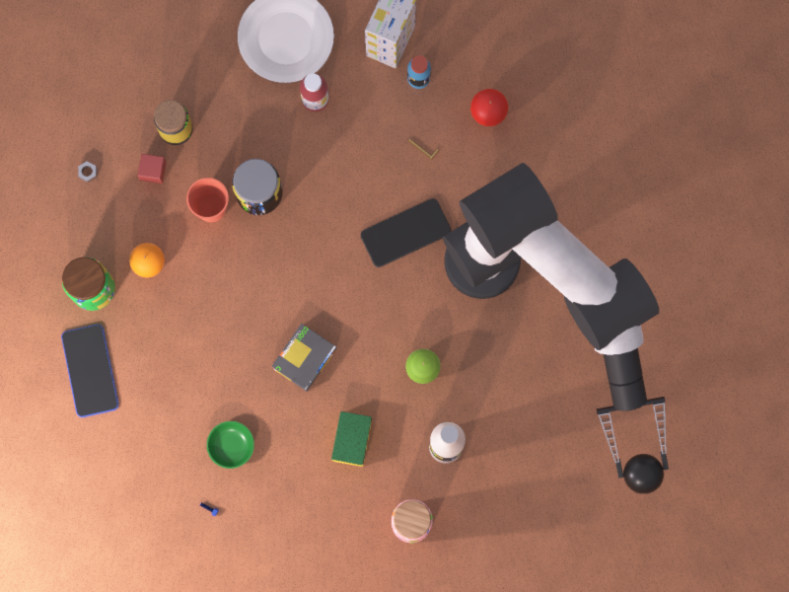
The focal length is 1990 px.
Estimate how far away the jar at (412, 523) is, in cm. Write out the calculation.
True span ≈ 7.2 cm
Edges: (412, 499), (412, 542)
Span in the image = 542 − 499 = 43 px
Distance from the camera = focal length × true span ÷ span in the image = 1990 × 7.2 ÷ 43 = 333.2 cm
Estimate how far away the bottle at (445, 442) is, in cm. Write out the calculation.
True span ≈ 5.8 cm
Edges: (431, 437), (463, 448)
Span in the image = √((463 − 431)² + (448 − 437)²) = 34 px
Distance from the camera = focal length × true span ÷ span in the image = 1990 × 5.8 ÷ 34 = 339.5 cm
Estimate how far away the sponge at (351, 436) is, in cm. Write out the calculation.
True span ≈ 8.7 cm
Edges: (347, 462), (356, 414)
Span in the image = √((356 − 347)² + (462 − 414)²) = 49 px
Distance from the camera = focal length × true span ÷ span in the image = 1990 × 8.7 ÷ 49 = 353.3 cm
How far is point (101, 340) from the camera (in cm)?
358.2
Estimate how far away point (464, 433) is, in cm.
342.3
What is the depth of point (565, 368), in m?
3.583
